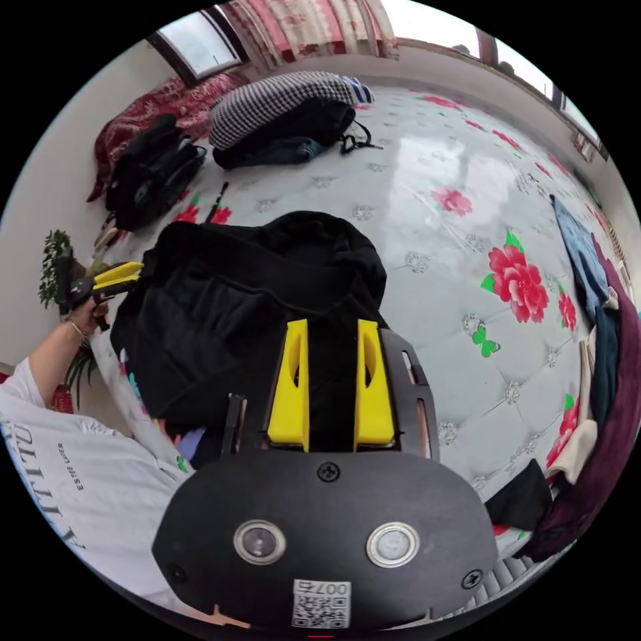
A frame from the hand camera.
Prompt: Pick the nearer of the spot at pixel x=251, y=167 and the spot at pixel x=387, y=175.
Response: the spot at pixel x=387, y=175

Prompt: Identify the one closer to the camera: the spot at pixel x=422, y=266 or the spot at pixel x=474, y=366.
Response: the spot at pixel x=474, y=366

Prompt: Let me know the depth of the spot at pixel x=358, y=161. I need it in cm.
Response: 34.4 cm

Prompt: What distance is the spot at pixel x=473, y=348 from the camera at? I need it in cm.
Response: 22.2 cm

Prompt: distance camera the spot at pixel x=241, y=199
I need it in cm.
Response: 39.1 cm

